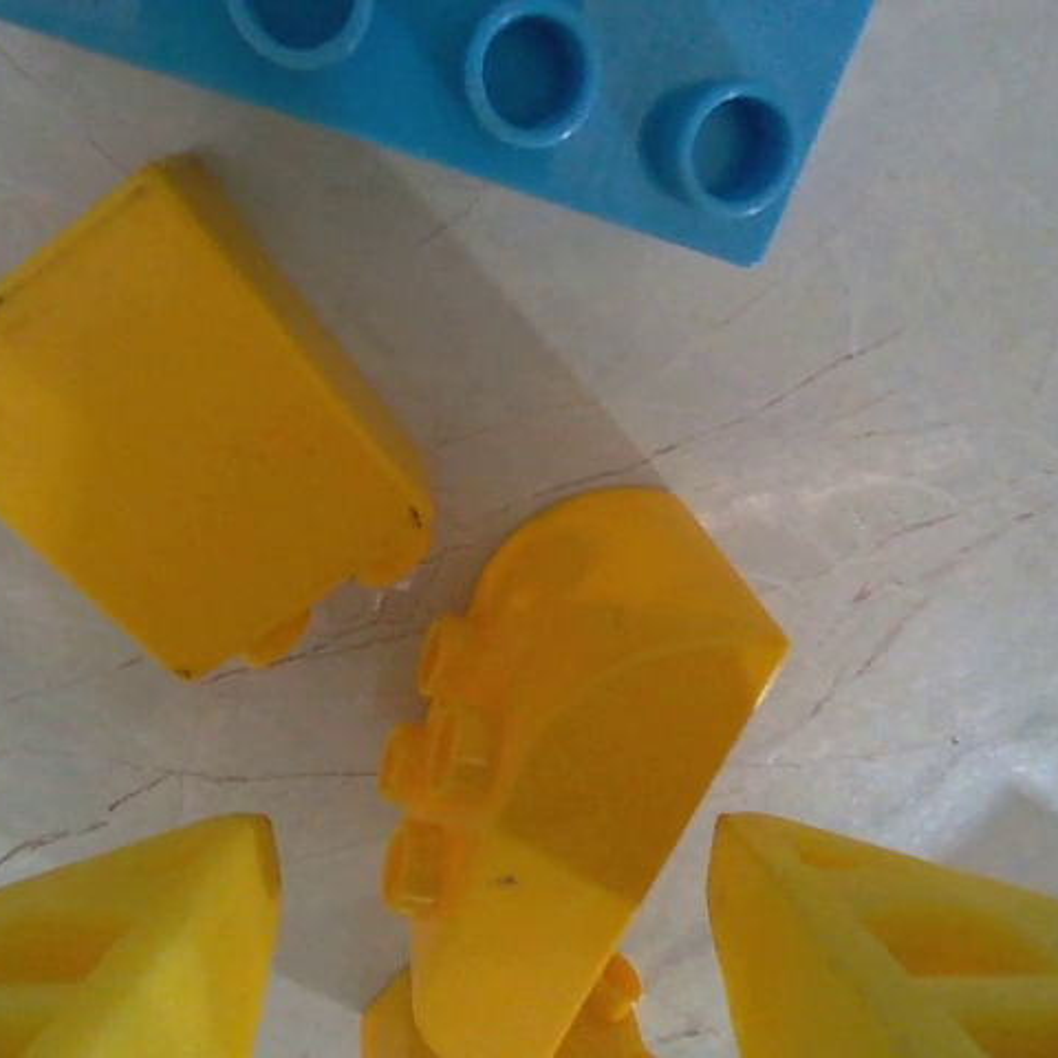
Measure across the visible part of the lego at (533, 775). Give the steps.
Actual span ≈ 6.0 cm
Edge pixels: (410, 988), (687, 510)
Apparent span = √((687 − 410)² + (988 − 510)²) = 552 px
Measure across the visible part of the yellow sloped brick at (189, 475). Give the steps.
Actual span ≈ 4.3 cm
Edge pixels: (23, 265), (307, 625)
Apparent span = √((307 − 23)² + (625 − 265)²) = 459 px
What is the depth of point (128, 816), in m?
0.112
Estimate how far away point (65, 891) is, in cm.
7.2
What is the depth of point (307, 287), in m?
0.085
